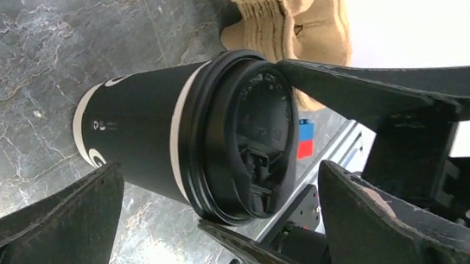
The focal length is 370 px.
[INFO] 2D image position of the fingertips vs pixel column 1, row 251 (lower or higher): higher
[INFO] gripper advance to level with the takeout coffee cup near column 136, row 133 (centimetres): 3
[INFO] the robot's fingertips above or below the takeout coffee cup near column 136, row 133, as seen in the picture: below
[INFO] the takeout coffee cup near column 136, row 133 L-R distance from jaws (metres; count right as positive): -0.04
